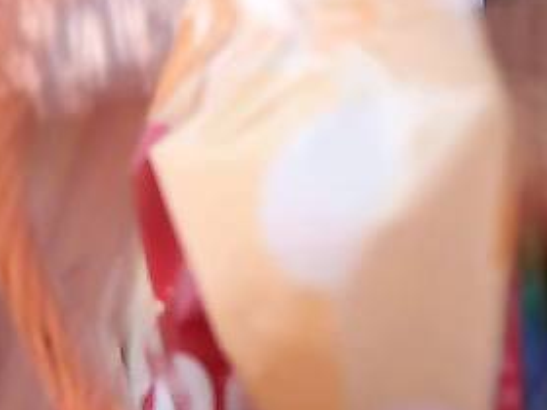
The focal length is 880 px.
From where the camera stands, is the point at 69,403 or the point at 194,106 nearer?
the point at 194,106

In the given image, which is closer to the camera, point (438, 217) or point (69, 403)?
point (438, 217)

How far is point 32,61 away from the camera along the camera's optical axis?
2.228 ft

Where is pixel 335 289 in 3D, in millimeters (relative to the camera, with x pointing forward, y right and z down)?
(63, 4, 6)

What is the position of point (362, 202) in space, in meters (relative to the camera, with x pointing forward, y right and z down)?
(0.064, 0.006, 0.000)

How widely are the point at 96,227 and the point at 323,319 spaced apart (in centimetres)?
48.6

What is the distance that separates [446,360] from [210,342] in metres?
0.02

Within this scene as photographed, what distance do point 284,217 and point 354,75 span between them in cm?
1.3

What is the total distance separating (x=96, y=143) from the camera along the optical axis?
1.977ft

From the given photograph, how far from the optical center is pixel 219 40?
0.08 metres

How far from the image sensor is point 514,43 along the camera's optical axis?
1.643 ft

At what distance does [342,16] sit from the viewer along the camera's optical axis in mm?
73

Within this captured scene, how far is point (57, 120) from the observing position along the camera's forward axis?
0.65 m

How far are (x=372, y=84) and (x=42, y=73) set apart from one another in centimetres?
64.9

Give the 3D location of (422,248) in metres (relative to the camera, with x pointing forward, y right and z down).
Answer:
(0.064, 0.011, 0.003)

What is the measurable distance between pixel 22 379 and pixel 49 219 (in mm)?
126

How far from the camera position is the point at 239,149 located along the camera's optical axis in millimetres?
69

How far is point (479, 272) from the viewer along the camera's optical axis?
0.211 feet

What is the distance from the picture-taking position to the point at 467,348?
0.209ft
